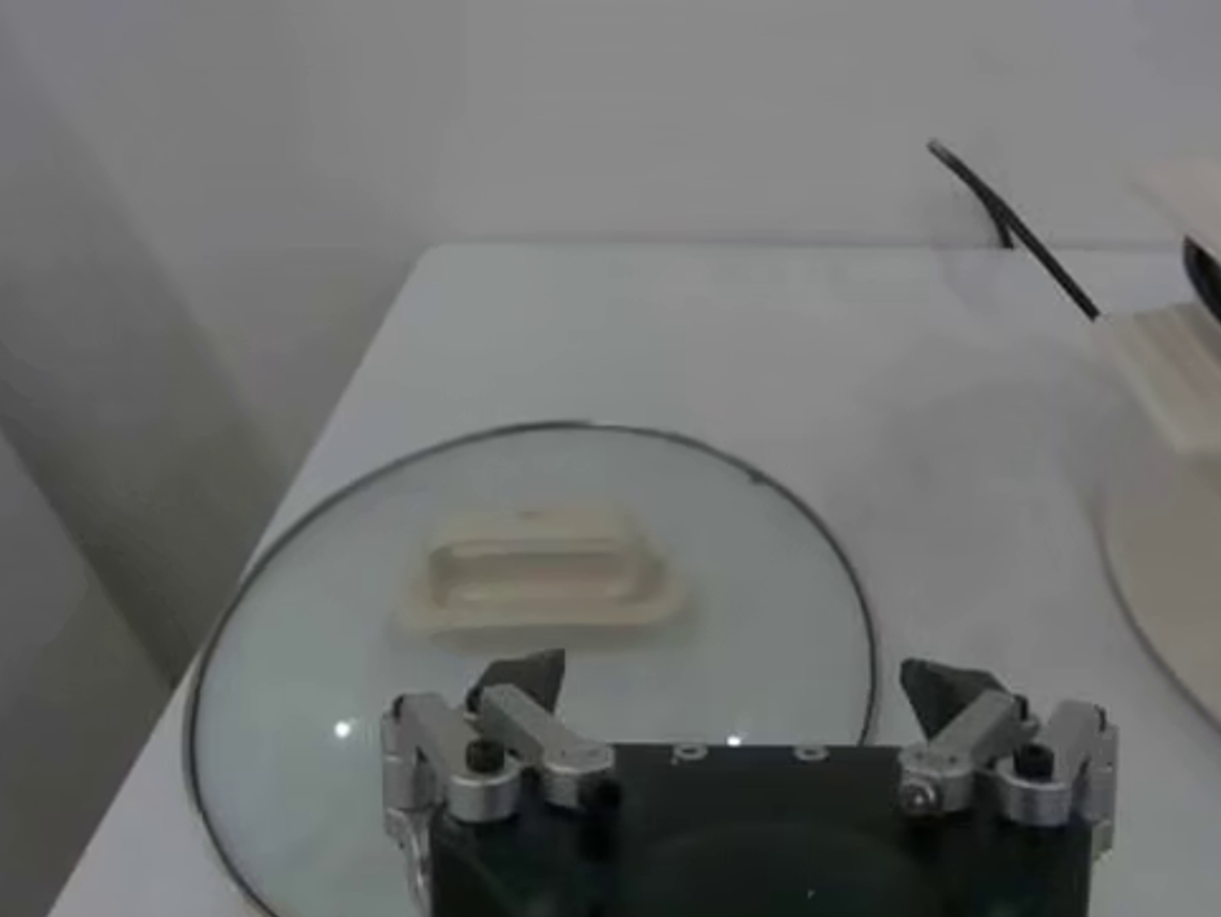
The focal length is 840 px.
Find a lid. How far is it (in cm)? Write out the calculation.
Pixel: (740, 667)
Opposite edges: (188, 786), (819, 520)
Span in the image = √((819 - 188)² + (786 - 520)²) = 685 px
Real span ≈ 28.7 cm
Depth = focal length · real span / span in the image = 840 · 28.7 / 685 = 35.2 cm
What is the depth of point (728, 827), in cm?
13.8
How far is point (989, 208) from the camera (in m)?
0.616
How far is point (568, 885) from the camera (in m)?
0.125
